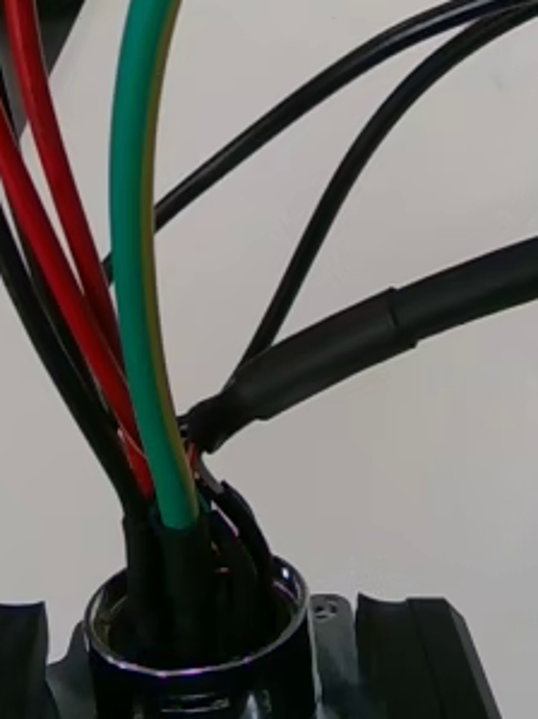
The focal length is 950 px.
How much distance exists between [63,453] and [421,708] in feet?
0.911

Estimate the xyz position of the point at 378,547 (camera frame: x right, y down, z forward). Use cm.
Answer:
(3.5, 5.9, 31.8)

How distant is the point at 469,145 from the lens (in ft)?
1.151

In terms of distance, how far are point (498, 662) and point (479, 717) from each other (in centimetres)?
22.0

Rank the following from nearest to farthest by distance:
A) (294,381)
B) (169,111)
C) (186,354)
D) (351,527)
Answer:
(294,381) < (351,527) < (186,354) < (169,111)

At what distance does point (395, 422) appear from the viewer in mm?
328

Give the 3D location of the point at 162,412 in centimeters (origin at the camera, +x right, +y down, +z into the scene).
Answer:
(-1.1, 0.5, 9.6)

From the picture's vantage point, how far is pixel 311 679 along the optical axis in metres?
0.106

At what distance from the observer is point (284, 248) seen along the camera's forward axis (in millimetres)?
358

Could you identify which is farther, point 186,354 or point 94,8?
point 94,8

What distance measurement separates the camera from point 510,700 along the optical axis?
296 millimetres

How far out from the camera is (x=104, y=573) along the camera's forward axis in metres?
0.339

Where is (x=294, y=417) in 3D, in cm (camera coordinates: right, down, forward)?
(0.8, 1.9, 33.8)

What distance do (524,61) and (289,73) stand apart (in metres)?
0.094

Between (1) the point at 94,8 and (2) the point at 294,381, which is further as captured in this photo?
(1) the point at 94,8

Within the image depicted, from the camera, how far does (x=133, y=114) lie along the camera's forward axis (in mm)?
80

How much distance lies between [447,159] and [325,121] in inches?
2.05

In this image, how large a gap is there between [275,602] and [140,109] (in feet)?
0.191

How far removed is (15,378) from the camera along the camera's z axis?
37.0 cm

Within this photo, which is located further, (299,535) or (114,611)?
(299,535)

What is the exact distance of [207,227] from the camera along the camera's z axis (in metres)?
0.369

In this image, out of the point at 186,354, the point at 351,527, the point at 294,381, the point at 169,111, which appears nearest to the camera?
the point at 294,381

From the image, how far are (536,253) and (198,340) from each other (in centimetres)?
27.0
